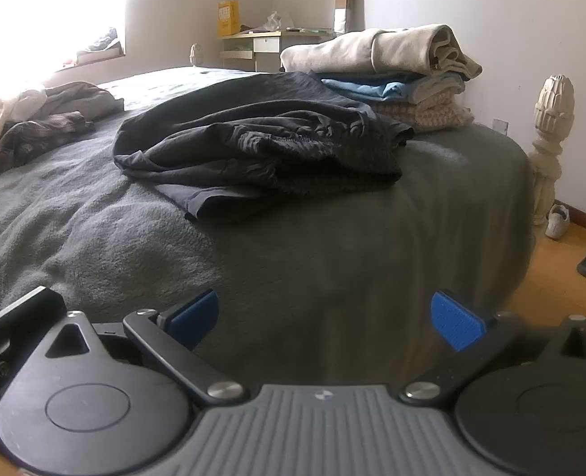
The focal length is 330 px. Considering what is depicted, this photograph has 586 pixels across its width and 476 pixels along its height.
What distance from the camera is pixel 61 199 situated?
23.9 cm

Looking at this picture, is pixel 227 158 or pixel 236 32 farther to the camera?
pixel 236 32

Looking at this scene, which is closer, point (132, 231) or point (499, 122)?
point (132, 231)

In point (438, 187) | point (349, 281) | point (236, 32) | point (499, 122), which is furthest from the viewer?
point (236, 32)

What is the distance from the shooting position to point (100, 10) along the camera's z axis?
1.866m

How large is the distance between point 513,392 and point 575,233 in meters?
1.655

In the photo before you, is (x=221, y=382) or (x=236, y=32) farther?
(x=236, y=32)

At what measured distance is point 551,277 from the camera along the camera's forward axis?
93.1 cm

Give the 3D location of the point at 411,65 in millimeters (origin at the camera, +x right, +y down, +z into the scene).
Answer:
(130, -193, 323)

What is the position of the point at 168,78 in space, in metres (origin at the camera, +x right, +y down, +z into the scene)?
(-0.463, -0.569, 1.065)

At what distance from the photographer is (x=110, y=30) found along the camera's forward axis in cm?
197.3

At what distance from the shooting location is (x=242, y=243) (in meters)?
0.200

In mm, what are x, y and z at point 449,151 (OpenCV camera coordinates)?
(169, -94, 330)

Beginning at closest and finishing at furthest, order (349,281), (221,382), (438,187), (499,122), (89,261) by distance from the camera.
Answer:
(221,382), (89,261), (349,281), (438,187), (499,122)

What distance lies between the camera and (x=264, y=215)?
21.8 centimetres

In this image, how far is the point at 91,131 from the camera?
489 millimetres

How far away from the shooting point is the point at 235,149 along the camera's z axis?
211 millimetres

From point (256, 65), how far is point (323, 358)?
6.950 ft

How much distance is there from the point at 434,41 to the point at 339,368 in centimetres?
35.0

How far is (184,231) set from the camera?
0.200 meters

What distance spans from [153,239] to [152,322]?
116 millimetres

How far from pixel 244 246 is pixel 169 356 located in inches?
5.11

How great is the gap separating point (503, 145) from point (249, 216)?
39.1 cm
